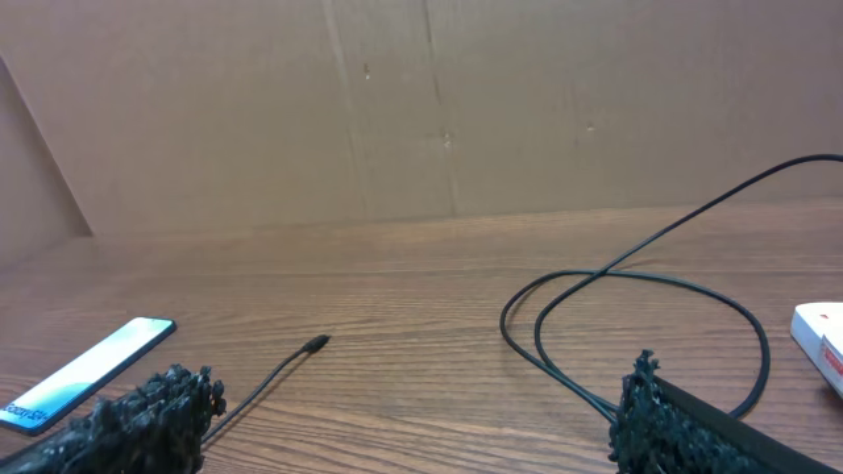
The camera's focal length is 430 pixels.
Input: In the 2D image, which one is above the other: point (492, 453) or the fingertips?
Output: the fingertips
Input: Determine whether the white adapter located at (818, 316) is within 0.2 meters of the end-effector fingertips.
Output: no
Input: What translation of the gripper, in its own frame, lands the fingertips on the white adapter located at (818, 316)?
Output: right by 0.291 meters, down by 0.111 meters, forward by 0.187 meters
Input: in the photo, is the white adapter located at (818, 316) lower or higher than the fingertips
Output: higher
